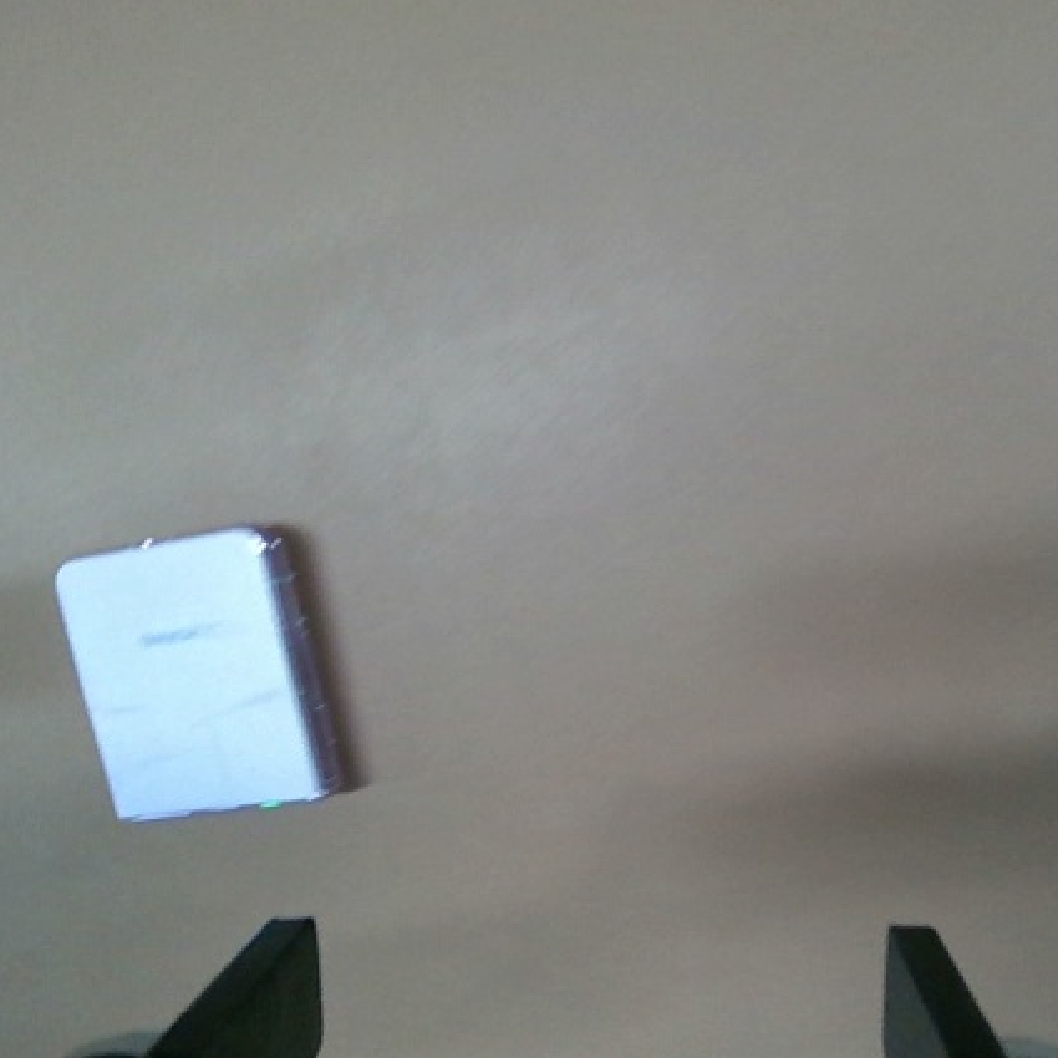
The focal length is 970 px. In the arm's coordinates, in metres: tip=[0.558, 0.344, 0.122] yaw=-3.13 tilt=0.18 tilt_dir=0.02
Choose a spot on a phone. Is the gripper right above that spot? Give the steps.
Phone: pixel (195, 673)
Going straight down, the gripper lands at: (710, 748)
Gap right in the picture ≈ -0.156 m
Gap up in the picture ≈ 0.024 m
Picture right, in the arm's axes = (cos(yaw), sin(yaw)) = (cos(-3.13), sin(-3.13)) = (-1.000, -0.012)
Picture up, in the arm's axes = (-sin(yaw), cos(yaw)) = (0.012, -1.000)
Move = gap right · picture right + gap up · picture up = -0.156 · (-1.000, -0.012) + 0.024 · (0.012, -1.000) = (0.156, -0.022) m
Target = tip + move = (0.558, 0.344) + (0.156, -0.022) = (0.714, 0.322) m
Distance to move = √(0.156² + (-0.022)²) = 0.158 m
Lined up (within 0.02 m)? 0.158 ≥ 0.02, so no
